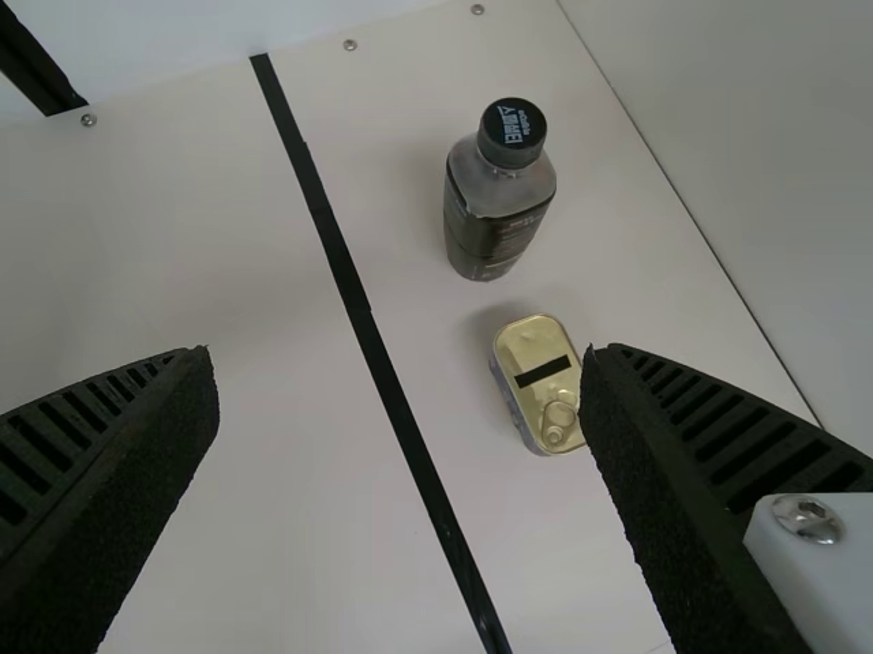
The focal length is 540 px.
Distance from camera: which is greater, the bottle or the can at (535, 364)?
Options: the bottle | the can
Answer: the can
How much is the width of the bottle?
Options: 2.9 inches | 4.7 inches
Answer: 2.9 inches
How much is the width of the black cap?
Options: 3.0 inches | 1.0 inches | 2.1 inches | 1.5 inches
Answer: 1.5 inches
